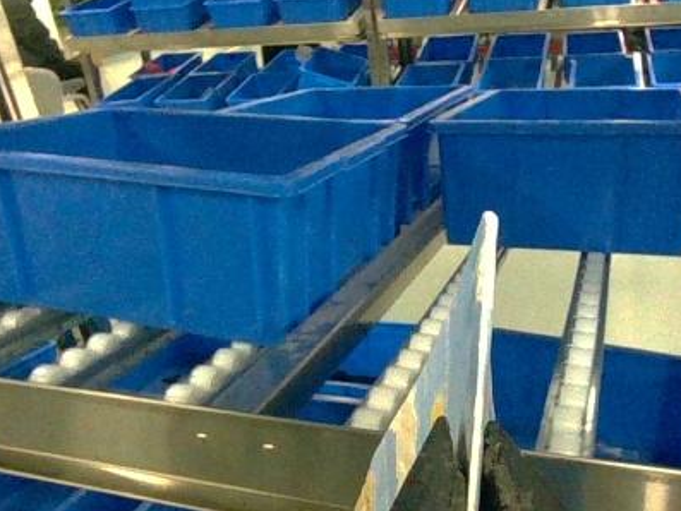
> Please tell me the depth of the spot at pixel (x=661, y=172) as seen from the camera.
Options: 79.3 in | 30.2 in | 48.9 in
30.2 in
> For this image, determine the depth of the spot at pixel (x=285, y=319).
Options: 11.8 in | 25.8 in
25.8 in
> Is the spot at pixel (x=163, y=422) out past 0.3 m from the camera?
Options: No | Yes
Yes
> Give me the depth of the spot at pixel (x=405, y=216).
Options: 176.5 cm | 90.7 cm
90.7 cm
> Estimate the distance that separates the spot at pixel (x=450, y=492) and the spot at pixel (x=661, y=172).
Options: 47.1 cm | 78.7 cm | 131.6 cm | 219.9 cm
78.7 cm
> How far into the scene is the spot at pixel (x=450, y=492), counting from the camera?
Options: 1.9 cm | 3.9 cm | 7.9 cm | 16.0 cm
7.9 cm
